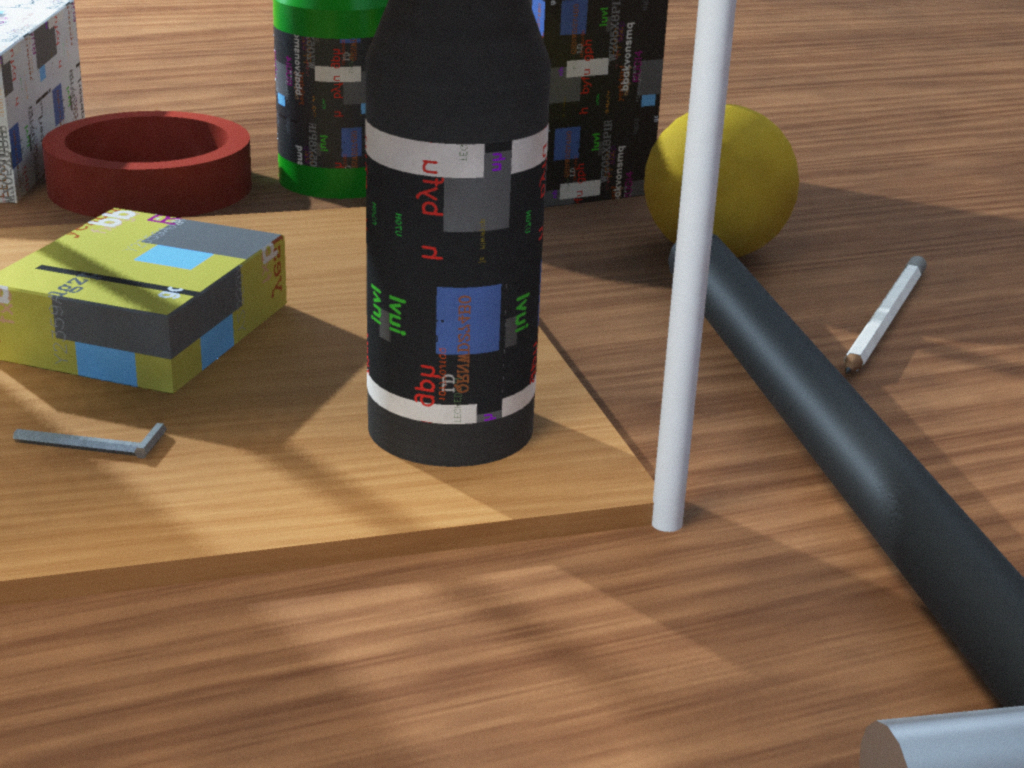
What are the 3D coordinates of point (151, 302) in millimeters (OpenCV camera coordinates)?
(-120, -27, 486)

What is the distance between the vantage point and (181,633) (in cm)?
38.3

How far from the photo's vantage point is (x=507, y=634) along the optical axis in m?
0.388

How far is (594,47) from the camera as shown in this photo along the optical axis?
26.49 inches

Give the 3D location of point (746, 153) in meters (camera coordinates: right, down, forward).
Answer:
(0.097, -0.095, 0.603)

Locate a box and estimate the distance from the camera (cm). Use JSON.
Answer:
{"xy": [140, 298], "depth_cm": 48.8}

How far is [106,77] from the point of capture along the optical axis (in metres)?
0.883

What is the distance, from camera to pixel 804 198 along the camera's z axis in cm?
72.5

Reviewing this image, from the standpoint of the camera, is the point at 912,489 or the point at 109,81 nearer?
the point at 912,489

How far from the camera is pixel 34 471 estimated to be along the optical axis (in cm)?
44.0

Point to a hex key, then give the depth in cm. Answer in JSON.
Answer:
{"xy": [92, 441], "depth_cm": 45.1}

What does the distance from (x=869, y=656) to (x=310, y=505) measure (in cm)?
16.3

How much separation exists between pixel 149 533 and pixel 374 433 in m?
0.082

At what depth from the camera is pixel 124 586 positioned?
1.309 feet

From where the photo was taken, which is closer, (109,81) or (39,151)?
(39,151)

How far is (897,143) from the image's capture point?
2.686ft

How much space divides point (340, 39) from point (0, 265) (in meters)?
0.185

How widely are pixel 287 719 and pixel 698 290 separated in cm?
15.9

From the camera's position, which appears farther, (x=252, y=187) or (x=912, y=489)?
(x=252, y=187)
